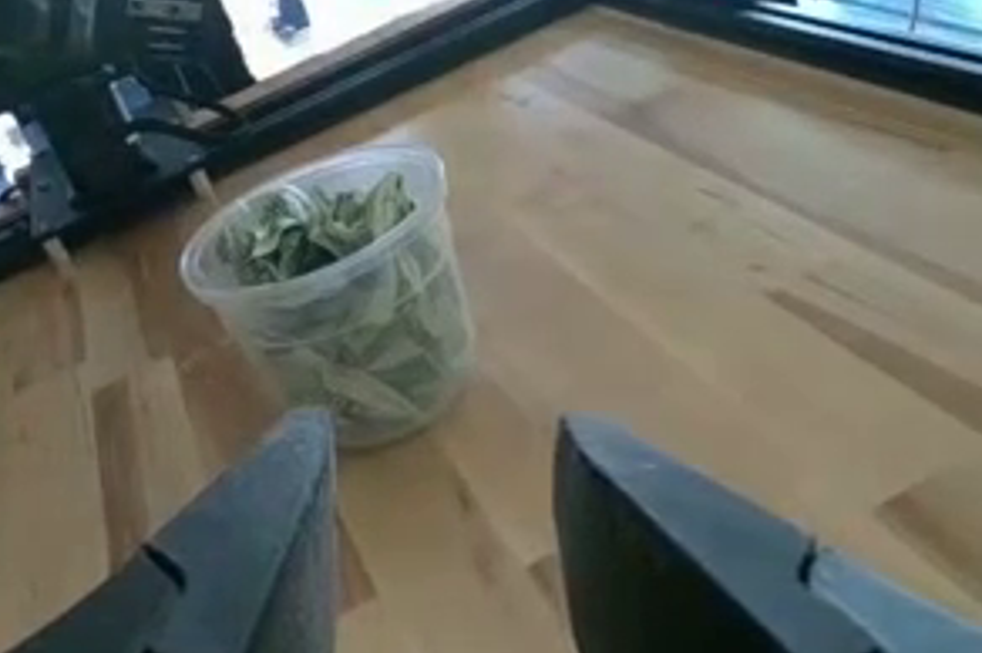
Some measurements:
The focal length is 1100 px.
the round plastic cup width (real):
83 mm
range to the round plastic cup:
387 mm
